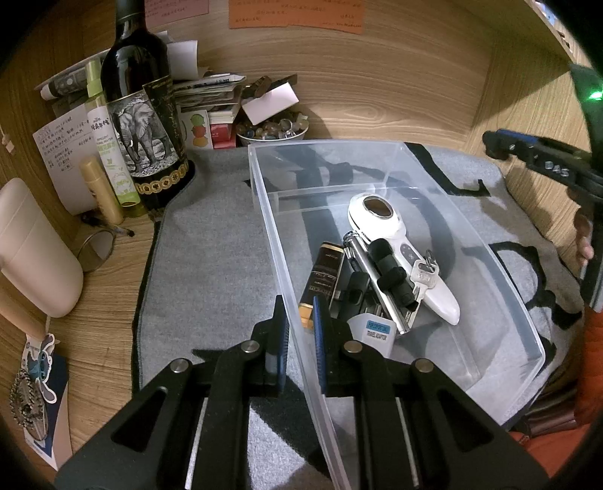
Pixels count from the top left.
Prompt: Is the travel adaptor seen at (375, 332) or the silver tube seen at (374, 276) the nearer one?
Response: the travel adaptor

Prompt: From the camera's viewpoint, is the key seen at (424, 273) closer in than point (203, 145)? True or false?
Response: true

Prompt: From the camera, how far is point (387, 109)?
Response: ~0.362 metres

